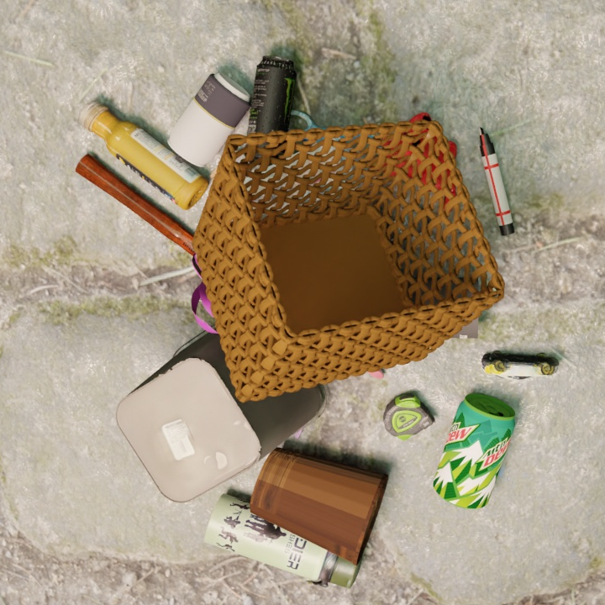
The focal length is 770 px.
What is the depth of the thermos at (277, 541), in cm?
115.0
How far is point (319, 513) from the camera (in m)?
1.041
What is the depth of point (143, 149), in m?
1.022
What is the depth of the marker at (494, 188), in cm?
102.3
